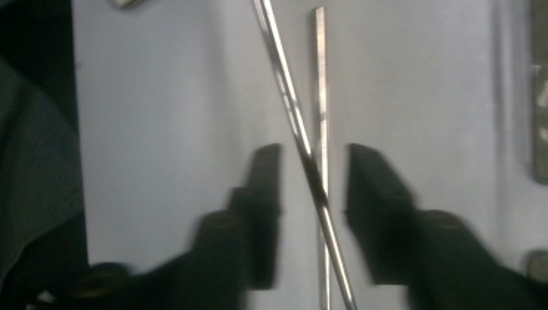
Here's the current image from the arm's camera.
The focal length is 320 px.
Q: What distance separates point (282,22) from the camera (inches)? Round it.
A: 7
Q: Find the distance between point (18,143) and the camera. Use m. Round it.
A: 0.21
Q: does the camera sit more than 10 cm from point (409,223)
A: no
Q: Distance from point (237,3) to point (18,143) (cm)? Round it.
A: 16
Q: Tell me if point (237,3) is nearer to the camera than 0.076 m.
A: no
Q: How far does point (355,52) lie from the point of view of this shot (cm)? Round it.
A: 18
